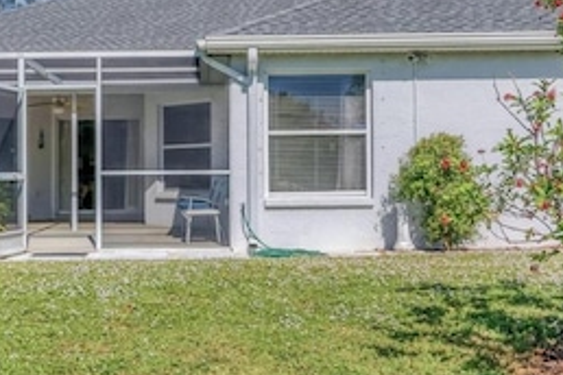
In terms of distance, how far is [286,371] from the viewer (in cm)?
554

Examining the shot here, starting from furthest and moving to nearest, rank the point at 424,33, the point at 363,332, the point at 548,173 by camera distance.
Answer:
the point at 424,33 > the point at 363,332 > the point at 548,173

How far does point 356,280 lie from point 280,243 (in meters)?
3.02

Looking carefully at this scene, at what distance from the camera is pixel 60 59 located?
11940mm

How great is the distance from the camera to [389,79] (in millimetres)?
11735

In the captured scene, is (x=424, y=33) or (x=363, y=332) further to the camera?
(x=424, y=33)

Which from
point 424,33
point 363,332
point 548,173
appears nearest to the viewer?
point 548,173

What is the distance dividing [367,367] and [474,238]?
22.4 ft

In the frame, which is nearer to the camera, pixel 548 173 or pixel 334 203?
pixel 548 173

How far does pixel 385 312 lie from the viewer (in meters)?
7.23

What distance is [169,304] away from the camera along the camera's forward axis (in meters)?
7.48

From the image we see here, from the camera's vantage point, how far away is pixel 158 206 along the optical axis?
15.3 meters

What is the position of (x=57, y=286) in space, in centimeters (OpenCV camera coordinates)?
(-253, 112, 827)

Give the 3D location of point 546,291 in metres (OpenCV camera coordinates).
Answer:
(2.80, 1.10, 8.43)

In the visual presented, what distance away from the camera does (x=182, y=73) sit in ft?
44.5

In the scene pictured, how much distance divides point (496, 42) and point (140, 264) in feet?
20.3

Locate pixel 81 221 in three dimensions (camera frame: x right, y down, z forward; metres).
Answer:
(-4.38, 0.74, 16.04)

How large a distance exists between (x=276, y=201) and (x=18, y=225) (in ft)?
13.8

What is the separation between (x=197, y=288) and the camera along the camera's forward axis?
8.25m

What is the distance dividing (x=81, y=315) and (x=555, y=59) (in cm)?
852

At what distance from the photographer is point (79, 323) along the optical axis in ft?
22.0

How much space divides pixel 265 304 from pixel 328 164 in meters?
4.66

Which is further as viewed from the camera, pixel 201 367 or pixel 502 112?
pixel 502 112
